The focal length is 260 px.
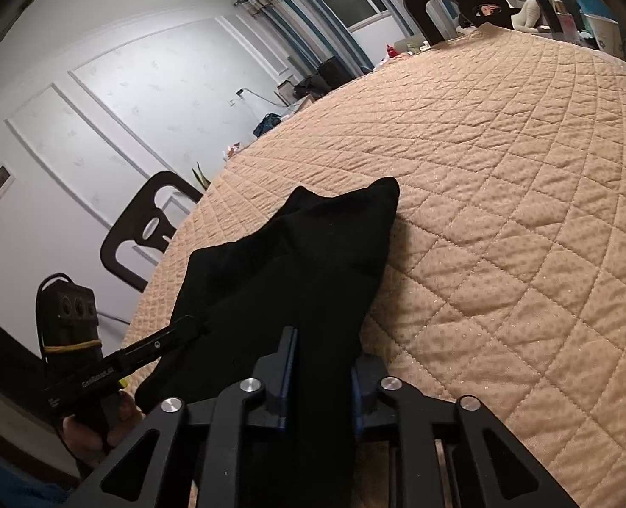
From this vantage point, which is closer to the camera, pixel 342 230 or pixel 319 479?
pixel 319 479

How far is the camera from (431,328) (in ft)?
0.362

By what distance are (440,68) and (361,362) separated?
428 millimetres

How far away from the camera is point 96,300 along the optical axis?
108.0 centimetres

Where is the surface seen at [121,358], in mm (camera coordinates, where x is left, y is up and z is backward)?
(127, -66, -127)

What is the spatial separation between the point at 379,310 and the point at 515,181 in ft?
0.384

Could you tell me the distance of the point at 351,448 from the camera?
8.5 centimetres

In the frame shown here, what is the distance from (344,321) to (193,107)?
2452 mm

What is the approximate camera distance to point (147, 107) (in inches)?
59.22

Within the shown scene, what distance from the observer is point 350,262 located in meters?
0.141

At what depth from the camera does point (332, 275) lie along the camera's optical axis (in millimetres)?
141

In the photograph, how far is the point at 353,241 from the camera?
15.1cm

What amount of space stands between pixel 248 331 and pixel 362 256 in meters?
0.087

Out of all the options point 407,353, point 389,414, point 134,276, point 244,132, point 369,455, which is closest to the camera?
point 389,414

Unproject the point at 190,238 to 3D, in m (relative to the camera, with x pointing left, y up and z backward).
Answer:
(0.245, 0.033, -0.483)

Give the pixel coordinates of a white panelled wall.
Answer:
(107, 112)

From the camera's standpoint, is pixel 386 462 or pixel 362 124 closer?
pixel 386 462

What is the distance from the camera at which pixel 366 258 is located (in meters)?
0.138

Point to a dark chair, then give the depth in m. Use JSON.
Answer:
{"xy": [146, 230], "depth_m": 0.736}
